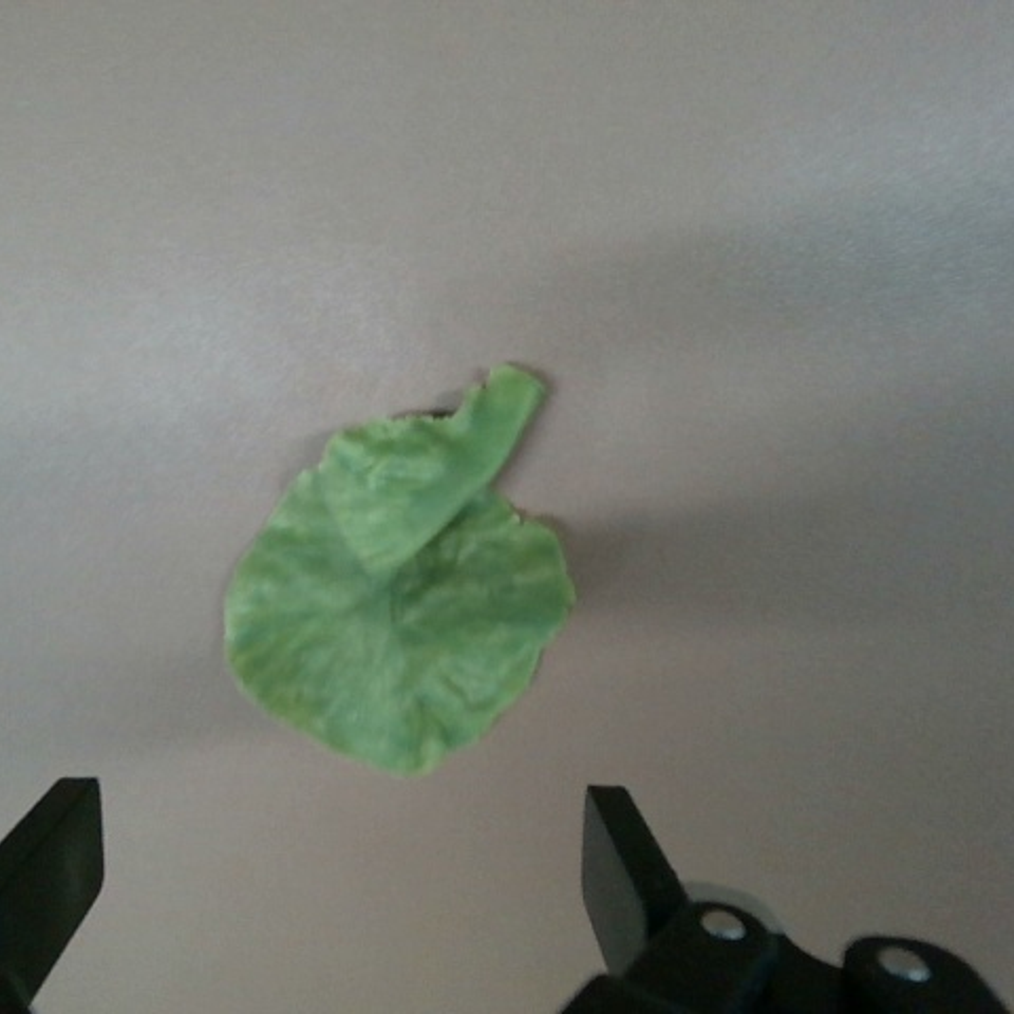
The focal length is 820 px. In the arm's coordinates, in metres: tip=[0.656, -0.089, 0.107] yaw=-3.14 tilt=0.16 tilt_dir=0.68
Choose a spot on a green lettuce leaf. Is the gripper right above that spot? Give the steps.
Green lettuce leaf: at (396, 603)
Spot straight below the gripper: (405, 643)
Offset right in the image ≈ -0.002 m
Offset up in the image ≈ 0.014 m
Image right, in the arm's axes = (cos(yaw), sin(yaw)) = (cos(-3.14), sin(-3.14)) = (-1.000, -0.002)
Image up, in the arm's axes = (-sin(yaw), cos(yaw)) = (0.002, -1.000)
Move = offset right × image right + offset up × image up = -0.002 × (-1.000, -0.002) + 0.014 × (0.002, -1.000) = (0.002, -0.014) m
Target = tip + move = (0.656, -0.089) + (0.002, -0.014) = (0.658, -0.103) m
Length of the move = √(0.002² + (-0.014)²) = 0.014 m
Lined up (within 0.02 m)? 0.014 < 0.02, so yes
